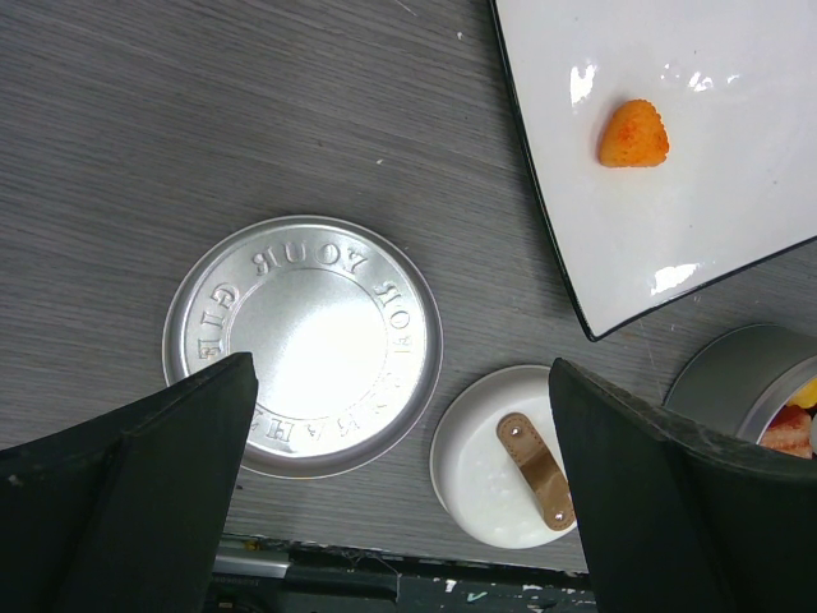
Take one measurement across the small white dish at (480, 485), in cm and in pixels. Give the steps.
Real size ~ 10.1 cm
Edges: (482, 378), (511, 548)
Size in the image = sqrt((511 - 482)**2 + (548 - 378)**2) = 172 px
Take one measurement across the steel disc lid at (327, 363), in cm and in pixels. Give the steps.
Real size ~ 14.2 cm
Edges: (219, 244), (397, 441)
Size in the image = sqrt((397 - 219)**2 + (441 - 244)**2) = 266 px
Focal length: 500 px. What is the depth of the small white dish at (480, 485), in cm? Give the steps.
Depth = focal length * real size / size in the image = 500 * 10.1 / 172 = 29.4 cm
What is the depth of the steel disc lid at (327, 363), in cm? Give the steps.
Depth = focal length * real size / size in the image = 500 * 14.2 / 266 = 26.7 cm
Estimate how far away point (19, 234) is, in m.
0.225
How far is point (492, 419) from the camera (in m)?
0.266
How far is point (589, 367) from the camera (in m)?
0.300
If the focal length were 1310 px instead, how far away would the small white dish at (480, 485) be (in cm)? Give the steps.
Depth = focal length * real size / size in the image = 1310 * 10.1 / 172 = 76.9 cm
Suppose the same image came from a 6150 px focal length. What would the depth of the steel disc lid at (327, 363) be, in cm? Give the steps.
Depth = focal length * real size / size in the image = 6150 * 14.2 / 266 = 328.3 cm
